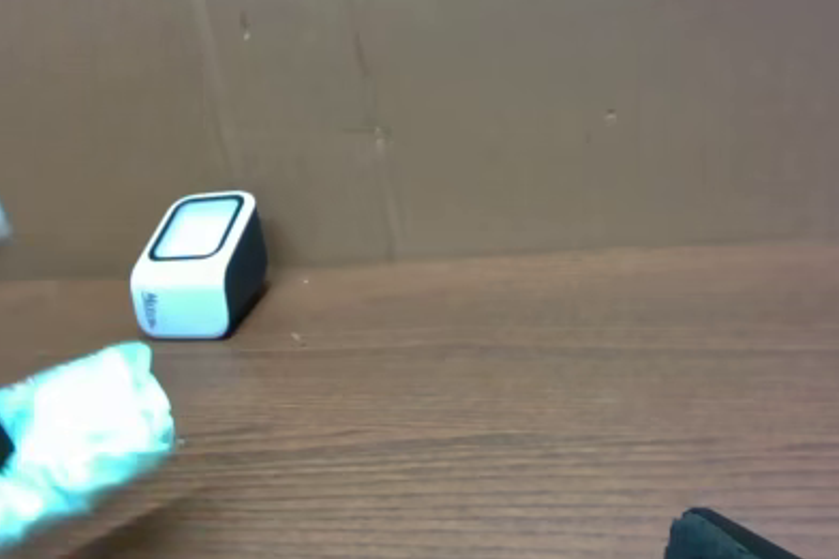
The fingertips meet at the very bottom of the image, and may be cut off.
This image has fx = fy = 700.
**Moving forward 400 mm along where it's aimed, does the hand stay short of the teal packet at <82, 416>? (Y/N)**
N

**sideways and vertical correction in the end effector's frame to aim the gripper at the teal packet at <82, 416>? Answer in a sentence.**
The sideways and vertical offset from the gripper's axis to the teal packet at <82, 416> is 11.0 cm left and 10.3 cm down.

